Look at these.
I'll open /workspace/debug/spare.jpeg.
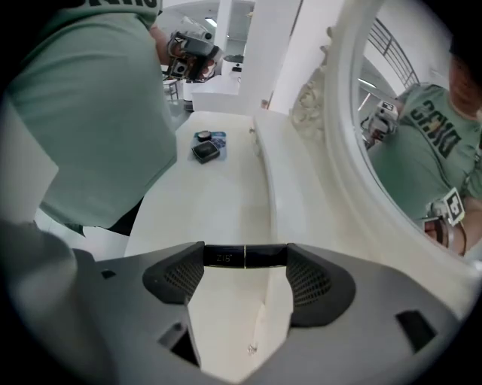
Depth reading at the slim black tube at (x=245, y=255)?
8.5 centimetres
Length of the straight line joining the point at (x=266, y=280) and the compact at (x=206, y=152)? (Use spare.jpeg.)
34.2 centimetres
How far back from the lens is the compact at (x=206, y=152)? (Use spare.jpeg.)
31.0 centimetres
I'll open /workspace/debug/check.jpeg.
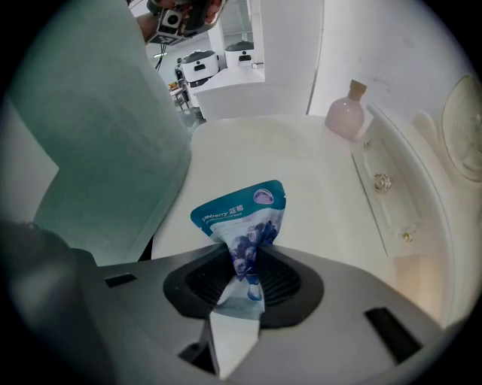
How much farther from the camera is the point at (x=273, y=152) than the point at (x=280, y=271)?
9.7 centimetres
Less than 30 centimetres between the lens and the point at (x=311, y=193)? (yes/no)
yes
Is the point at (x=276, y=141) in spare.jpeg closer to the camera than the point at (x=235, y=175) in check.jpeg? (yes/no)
no
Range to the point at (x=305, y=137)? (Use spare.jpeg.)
26.9 centimetres
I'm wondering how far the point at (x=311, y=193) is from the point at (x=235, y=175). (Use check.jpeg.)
10.1 centimetres
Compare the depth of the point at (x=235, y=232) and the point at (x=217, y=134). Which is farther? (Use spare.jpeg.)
the point at (x=217, y=134)
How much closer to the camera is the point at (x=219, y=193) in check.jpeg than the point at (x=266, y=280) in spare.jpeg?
4.1 centimetres
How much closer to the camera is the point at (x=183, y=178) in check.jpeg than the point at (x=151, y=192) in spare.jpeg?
8.0 centimetres
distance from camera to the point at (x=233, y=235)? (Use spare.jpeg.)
22.7 centimetres
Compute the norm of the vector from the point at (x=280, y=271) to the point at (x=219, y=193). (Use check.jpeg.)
10.7 centimetres
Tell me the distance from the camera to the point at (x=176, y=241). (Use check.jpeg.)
11.7 centimetres
